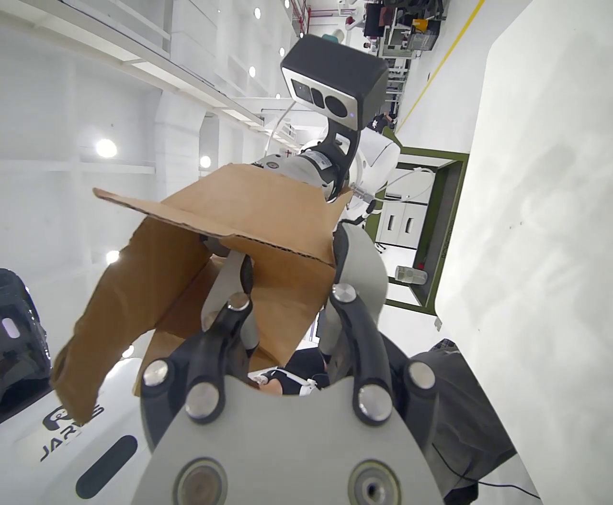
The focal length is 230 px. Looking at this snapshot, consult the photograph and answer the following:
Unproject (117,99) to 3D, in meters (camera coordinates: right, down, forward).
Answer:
(-2.596, -2.112, 3.196)

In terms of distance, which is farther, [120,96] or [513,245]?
[120,96]

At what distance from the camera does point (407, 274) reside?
1.120 meters

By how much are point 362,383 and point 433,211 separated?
1.277 metres

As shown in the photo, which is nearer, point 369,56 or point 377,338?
point 377,338

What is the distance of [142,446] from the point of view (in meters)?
0.250

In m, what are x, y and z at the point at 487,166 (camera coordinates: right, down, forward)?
(0.357, -0.142, 0.400)

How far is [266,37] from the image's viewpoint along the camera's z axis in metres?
5.073

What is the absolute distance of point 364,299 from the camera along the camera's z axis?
9.4 cm

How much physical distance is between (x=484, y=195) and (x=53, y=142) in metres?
4.290

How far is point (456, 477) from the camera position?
1.626 feet

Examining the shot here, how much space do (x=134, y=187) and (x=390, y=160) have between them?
14.613ft

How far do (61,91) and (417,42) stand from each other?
16.531 ft

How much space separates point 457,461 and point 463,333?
0.384 meters

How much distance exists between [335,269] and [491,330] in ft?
1.246

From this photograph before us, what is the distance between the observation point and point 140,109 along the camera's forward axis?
3478mm

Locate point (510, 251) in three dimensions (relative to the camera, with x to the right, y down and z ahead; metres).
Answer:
(0.316, 0.013, 0.314)

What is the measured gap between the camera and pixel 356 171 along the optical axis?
25.7cm

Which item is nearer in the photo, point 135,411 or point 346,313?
point 346,313

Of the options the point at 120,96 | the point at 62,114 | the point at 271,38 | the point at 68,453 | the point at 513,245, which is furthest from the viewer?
the point at 271,38

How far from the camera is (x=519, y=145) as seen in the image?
1.023ft

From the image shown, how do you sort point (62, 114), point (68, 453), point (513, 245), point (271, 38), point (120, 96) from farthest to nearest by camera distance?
point (271, 38) > point (120, 96) > point (62, 114) > point (513, 245) > point (68, 453)

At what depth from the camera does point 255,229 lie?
4.16 inches
